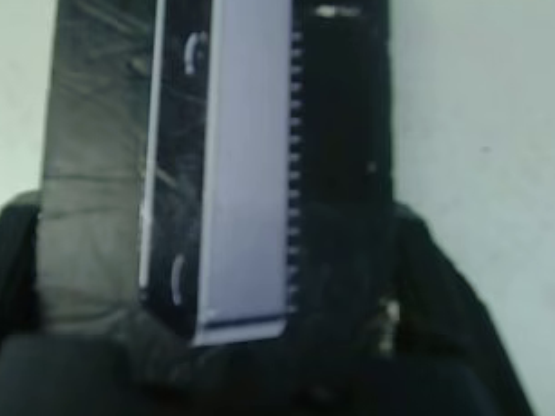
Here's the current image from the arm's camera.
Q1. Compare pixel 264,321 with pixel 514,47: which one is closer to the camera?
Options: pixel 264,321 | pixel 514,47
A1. pixel 264,321

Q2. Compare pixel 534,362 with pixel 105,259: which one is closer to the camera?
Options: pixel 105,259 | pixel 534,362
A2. pixel 105,259

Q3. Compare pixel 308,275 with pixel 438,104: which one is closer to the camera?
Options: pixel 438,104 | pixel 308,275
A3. pixel 308,275

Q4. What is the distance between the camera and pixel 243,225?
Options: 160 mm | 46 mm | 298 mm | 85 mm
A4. 85 mm

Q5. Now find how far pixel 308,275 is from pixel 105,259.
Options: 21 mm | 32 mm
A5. 32 mm

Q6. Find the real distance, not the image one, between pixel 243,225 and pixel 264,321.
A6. 16 mm

